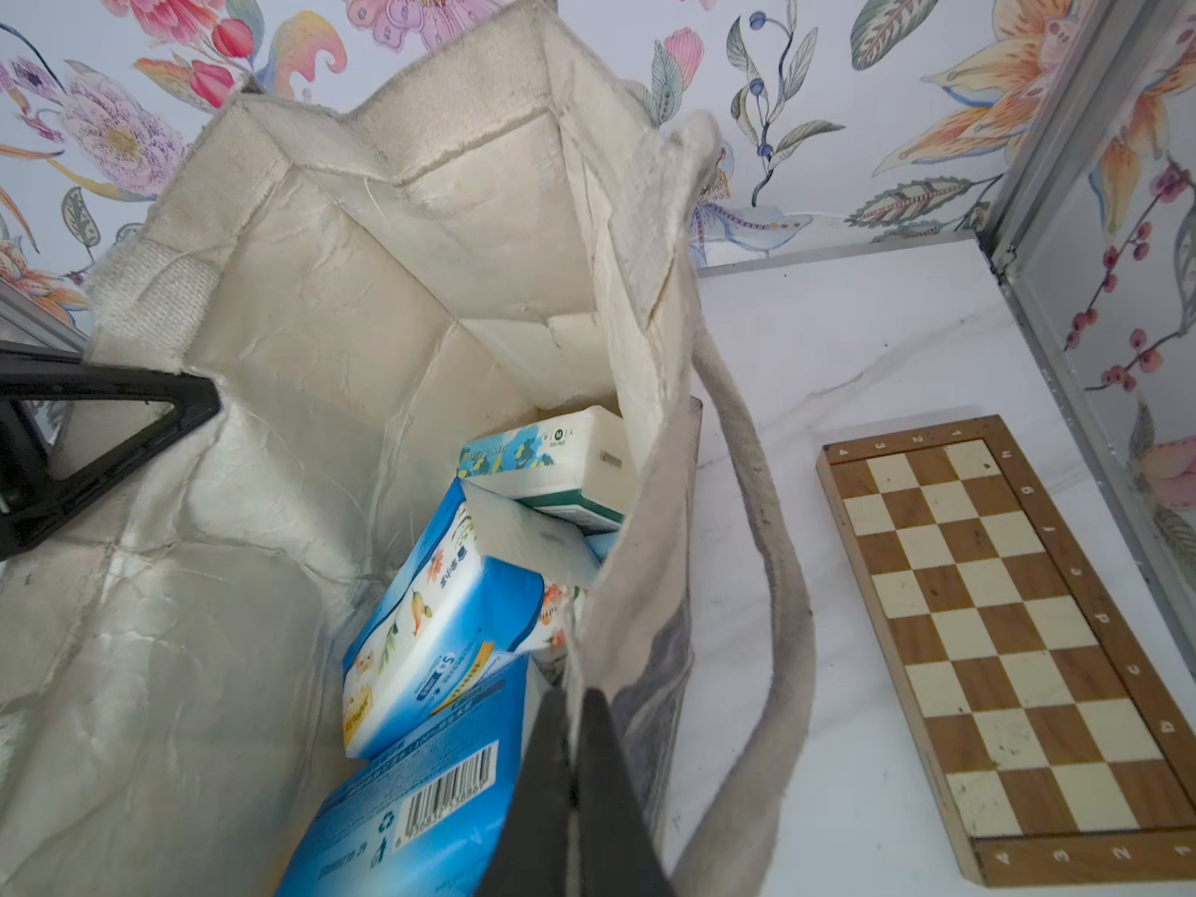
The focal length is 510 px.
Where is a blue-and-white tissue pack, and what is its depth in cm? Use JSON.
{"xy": [483, 599], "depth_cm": 23.4}
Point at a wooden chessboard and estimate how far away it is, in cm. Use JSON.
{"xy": [1072, 775], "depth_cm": 26.6}
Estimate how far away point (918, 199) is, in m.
0.503
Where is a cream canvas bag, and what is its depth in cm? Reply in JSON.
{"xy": [413, 269], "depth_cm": 27.3}
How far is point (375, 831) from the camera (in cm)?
21.9
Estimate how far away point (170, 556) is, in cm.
21.5
